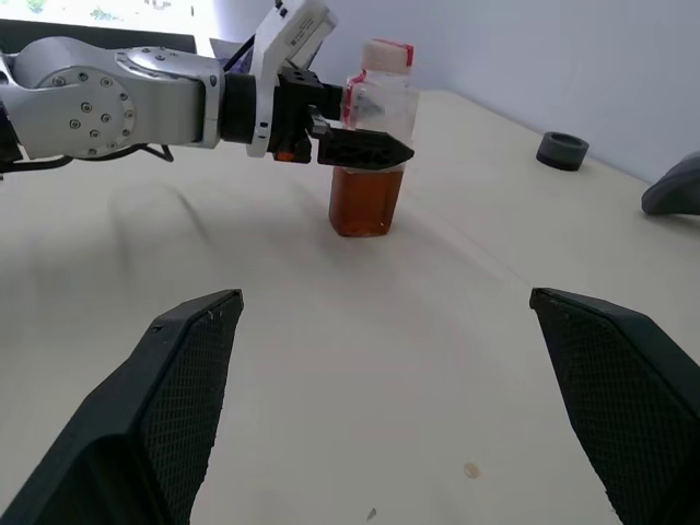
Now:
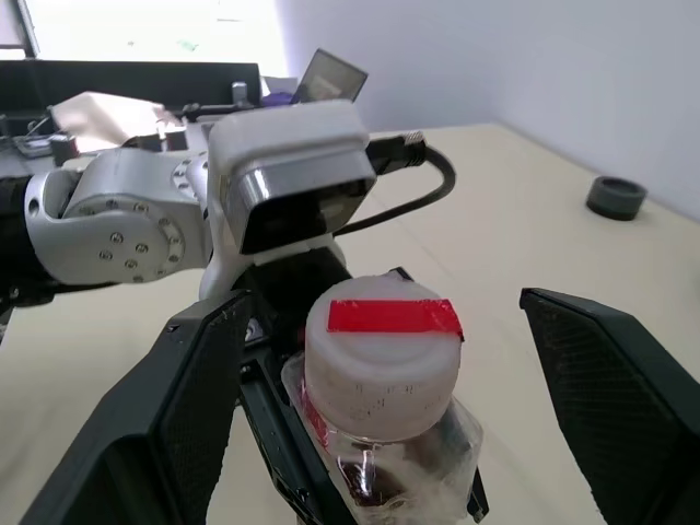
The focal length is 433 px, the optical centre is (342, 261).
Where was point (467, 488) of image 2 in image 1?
moved
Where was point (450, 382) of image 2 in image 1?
moved
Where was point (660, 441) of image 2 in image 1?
on the gripper
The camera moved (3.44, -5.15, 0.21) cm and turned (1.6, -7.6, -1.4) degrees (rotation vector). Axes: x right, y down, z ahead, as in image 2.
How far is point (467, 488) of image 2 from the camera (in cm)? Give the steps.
In image 1: it moved, so can't triangulate
Estimated depth ≈ 11.7 cm
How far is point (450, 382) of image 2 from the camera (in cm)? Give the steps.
In image 1: it moved, so can't triangulate
Estimated depth ≈ 9.7 cm
